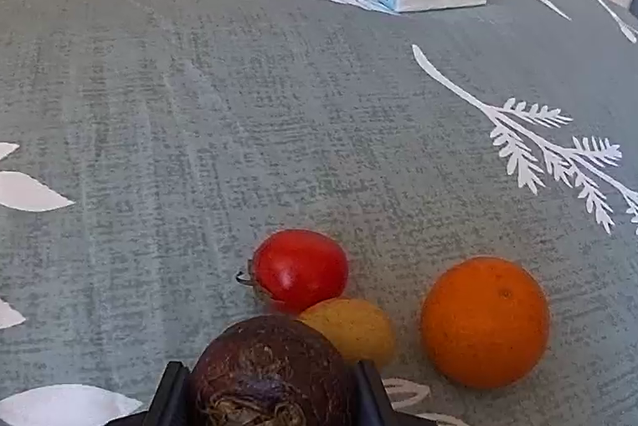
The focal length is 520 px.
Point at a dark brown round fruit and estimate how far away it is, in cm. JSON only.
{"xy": [270, 399], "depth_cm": 10.1}
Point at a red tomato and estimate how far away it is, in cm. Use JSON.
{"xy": [301, 271], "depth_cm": 14.1}
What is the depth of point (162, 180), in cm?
18.4
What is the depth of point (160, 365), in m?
0.14
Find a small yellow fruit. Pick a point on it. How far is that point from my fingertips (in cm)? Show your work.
Where the fingertips would meet: at (269, 378), depth ≈ 13.1 cm
Small yellow fruit: at (353, 329), depth ≈ 13.1 cm
Forward = object depth - fingertip depth = 13.1 - 13.1 = 0.0 cm
Right of the fingertips ≈ 2.2 cm
Down from the fingertips ≈ -1.3 cm
Total distance = √(forward² + right² + down²) = √(0.0² + 2.2² + (-1.3)²) = 2.6 cm
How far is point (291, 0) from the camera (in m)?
0.28
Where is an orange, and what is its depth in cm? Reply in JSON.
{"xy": [486, 321], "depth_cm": 12.8}
